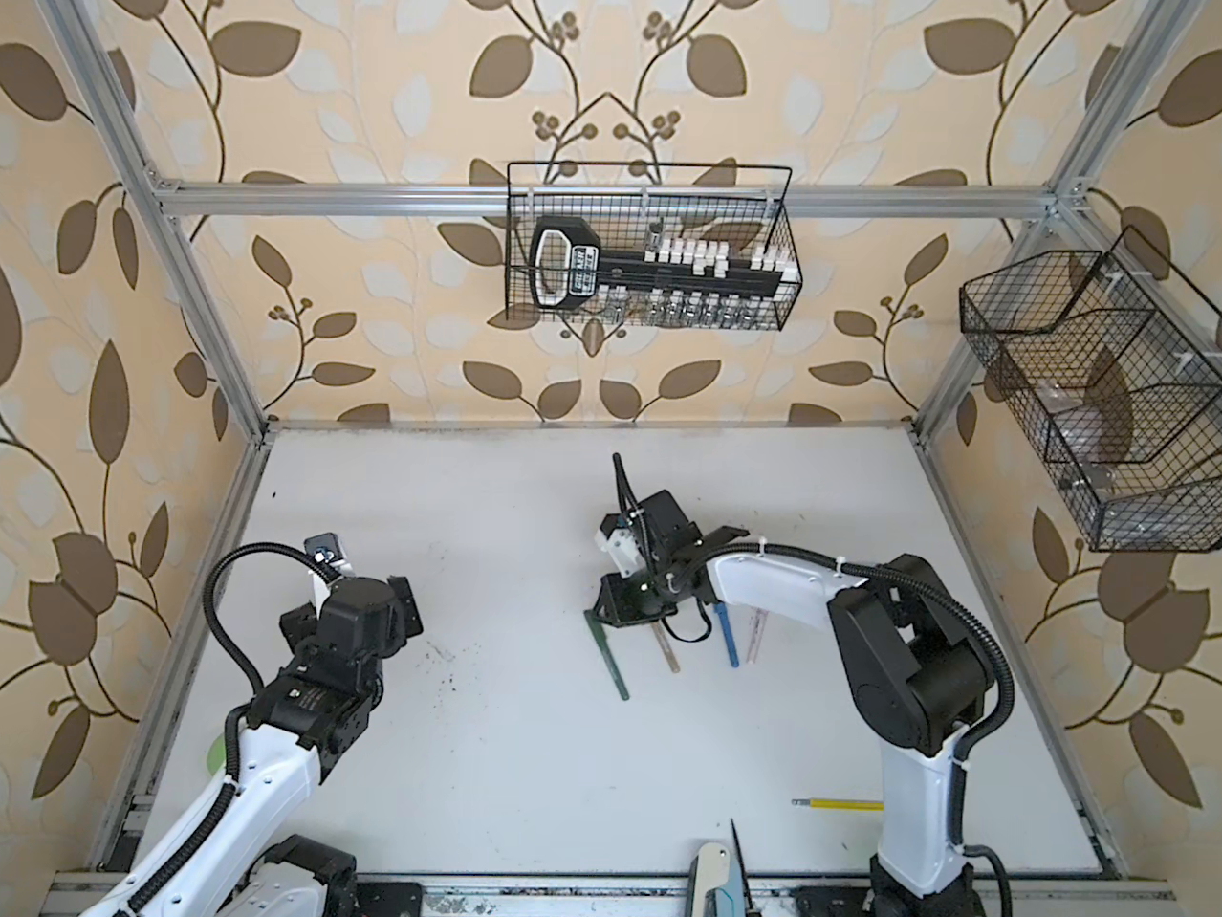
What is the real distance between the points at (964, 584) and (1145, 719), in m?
0.27
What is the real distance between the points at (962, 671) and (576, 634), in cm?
51.2
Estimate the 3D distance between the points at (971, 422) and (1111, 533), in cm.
52.9
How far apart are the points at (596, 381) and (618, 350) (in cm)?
7.1
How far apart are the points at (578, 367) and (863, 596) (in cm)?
70.4
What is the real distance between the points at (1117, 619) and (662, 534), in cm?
57.4
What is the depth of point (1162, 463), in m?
0.75
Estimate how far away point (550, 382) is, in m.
1.19
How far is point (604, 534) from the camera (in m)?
0.93
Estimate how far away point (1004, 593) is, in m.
1.07
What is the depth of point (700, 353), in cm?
114.5
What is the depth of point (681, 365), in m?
1.16
